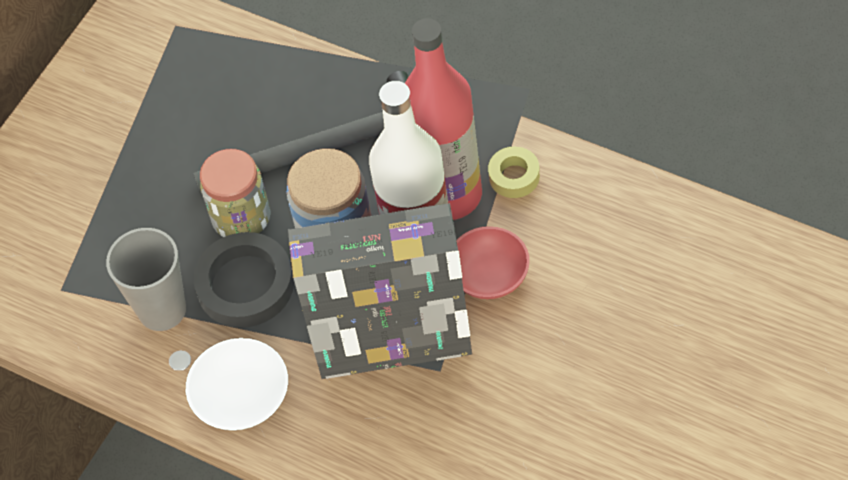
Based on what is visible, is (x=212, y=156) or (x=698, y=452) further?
(x=212, y=156)

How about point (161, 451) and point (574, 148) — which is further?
point (161, 451)

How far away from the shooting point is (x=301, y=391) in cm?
219.7

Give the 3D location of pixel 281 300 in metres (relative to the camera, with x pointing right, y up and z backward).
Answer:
(-0.158, -0.067, -2.241)

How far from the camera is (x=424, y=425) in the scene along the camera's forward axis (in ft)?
7.095

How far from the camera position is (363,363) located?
7.170ft

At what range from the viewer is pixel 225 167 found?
7.374ft

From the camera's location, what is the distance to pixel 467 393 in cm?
217.9

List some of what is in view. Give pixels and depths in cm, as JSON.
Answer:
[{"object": "bowl", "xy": [492, 262], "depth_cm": 225.8}, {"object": "jar", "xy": [234, 193], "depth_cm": 222.9}]

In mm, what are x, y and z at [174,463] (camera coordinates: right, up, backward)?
(-384, -344, -3117)

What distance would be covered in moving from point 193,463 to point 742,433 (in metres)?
1.213

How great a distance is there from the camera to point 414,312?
6.922 ft

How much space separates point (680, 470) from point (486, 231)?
0.351 meters

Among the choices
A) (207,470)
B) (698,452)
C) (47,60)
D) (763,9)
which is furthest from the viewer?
(763,9)

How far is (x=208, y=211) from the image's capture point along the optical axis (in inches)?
89.89

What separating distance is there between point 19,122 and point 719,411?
35.59 inches

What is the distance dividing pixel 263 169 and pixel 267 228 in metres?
0.073

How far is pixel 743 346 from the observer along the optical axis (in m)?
2.180
